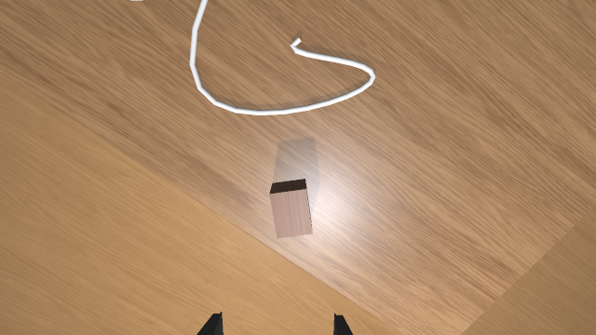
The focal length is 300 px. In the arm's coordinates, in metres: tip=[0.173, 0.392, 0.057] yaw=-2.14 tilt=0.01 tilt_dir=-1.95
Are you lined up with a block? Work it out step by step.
Block: pixel (291, 208)
Where the gripper would land: (286, 218)
Gap right in the image: about 0.004 m
Gap up in the image: about 0.009 m
Image right, in the arm's axes = (cos(yaw), sin(yaw)) = (cos(-2.14), sin(-2.14)) = (-0.539, -0.842)
Image up, in the arm's axes = (-sin(yaw), cos(yaw)) = (0.842, -0.539)
Move = gap right * image right + gap up * image up = 0.004 * (-0.539, -0.842) + 0.009 * (0.842, -0.539) = (0.005, -0.008) m
Target = tip + move = (0.173, 0.392) + (0.005, -0.008) = (0.178, 0.384) m
Length of the move = sqrt(0.005^2 + (-0.008)^2) = 0.009 m
Lined up (within 0.02 m)? 0.009 < 0.02, so yes
